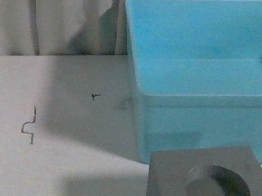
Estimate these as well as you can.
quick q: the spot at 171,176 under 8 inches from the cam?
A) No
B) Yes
A)
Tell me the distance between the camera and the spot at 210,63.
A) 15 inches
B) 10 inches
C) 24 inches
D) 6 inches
C)
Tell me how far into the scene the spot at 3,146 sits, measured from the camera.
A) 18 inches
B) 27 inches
A)
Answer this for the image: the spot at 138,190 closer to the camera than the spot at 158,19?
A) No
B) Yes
B)
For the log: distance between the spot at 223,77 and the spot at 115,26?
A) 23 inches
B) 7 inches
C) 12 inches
B)
